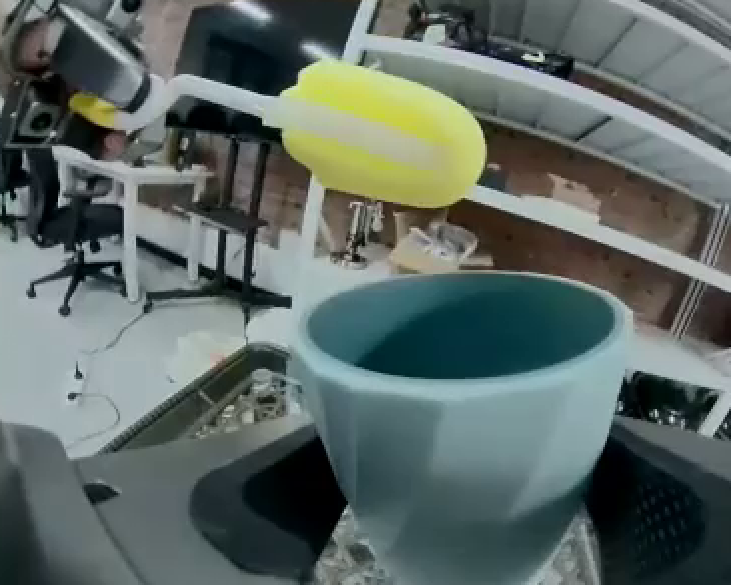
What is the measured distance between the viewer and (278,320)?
116.3 centimetres

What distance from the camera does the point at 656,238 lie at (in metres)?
1.116

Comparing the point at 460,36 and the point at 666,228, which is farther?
the point at 666,228

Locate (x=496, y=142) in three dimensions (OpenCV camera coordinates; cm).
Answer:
(63.7, -78.3, 133.4)

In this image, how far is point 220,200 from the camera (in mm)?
1653

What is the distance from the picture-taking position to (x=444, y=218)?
1276mm

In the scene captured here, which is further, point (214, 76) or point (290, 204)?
point (290, 204)

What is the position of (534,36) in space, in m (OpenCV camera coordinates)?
(0.703, -1.225, 0.974)

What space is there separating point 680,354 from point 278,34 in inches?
94.94

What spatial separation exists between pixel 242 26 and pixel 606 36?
1672 mm

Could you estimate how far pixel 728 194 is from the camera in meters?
0.675

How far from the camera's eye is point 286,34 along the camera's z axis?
1118mm

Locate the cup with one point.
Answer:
(460, 424)

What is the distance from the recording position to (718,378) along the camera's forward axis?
2.288 feet

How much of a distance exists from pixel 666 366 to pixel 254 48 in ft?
7.502

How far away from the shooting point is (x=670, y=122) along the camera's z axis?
0.892 meters

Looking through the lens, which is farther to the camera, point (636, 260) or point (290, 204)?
point (290, 204)

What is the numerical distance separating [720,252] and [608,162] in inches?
36.57
